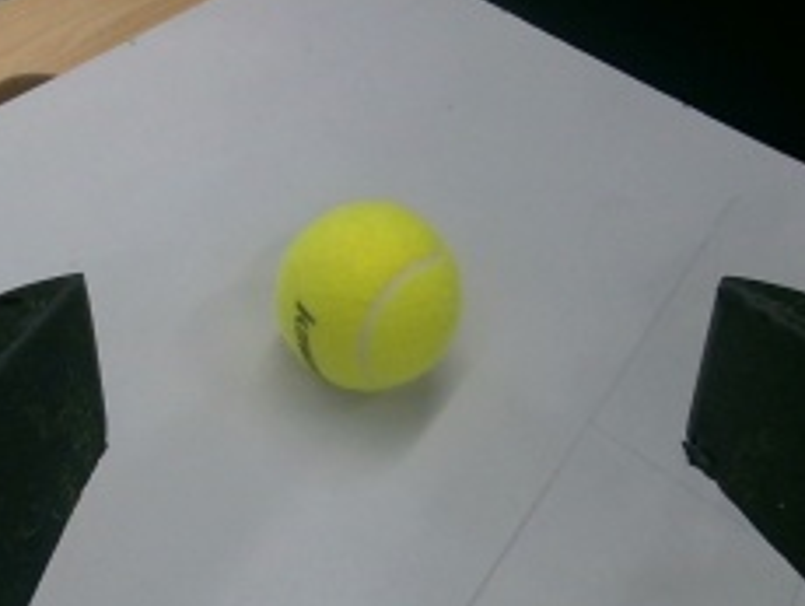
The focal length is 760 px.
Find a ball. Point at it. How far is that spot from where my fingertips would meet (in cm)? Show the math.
Where the fingertips would meet: at (382, 352), depth ≈ 10.8 cm
Ball: at (369, 299), depth ≈ 24.5 cm
Forward = object depth - fingertip depth = 24.5 - 10.8 = 13.7 cm
Right of the fingertips ≈ 0.2 cm
Down from the fingertips ≈ -2.3 cm
Total distance = sqrt(forward^2 + right^2 + down^2) = sqrt(13.7^2 + 0.2^2 + (-2.3)^2) = 13.9 cm
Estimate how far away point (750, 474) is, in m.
0.092
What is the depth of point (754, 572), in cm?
27.4
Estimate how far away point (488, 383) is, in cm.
30.6
